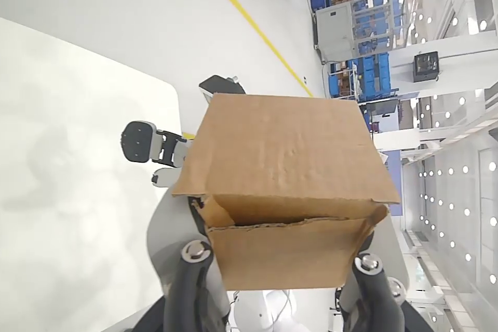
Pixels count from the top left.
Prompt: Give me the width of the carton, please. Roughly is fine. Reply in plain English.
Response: About 9 centimetres, judging by the image.

